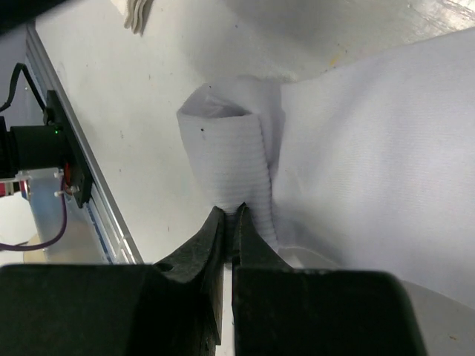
- fingertips to the white fabric at pixel <369, 157> under 0.05 meters? Format: JSON
- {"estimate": false}
